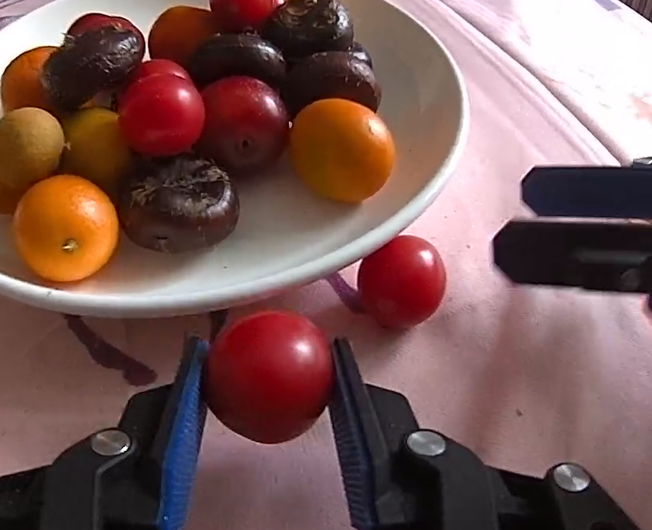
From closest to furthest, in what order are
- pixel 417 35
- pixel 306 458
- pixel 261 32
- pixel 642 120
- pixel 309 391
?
pixel 309 391, pixel 306 458, pixel 261 32, pixel 417 35, pixel 642 120

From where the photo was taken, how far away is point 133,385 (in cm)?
14.2

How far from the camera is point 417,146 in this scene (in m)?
0.190

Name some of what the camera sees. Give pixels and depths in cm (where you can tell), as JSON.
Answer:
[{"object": "white plate", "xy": [400, 195]}, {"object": "pink tablecloth", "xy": [550, 92], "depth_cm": 26.3}]

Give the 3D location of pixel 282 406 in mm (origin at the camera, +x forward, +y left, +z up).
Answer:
(105, 9, -32)

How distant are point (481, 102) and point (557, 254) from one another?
0.527 ft

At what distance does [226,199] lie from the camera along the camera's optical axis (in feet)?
0.522

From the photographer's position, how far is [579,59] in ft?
0.977

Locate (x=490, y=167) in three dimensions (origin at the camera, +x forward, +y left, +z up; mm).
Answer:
(218, -79, 45)

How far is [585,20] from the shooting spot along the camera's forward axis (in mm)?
345

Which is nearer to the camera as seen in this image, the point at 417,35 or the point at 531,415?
the point at 531,415

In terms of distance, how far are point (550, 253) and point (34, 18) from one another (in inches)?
11.47

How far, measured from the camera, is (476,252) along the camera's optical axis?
0.609ft

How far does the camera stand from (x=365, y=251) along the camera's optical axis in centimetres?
14.0

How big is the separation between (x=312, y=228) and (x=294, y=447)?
77 millimetres

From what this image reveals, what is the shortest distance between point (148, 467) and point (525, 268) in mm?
103

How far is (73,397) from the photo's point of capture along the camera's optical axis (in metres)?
0.137

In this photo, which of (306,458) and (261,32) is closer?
(306,458)
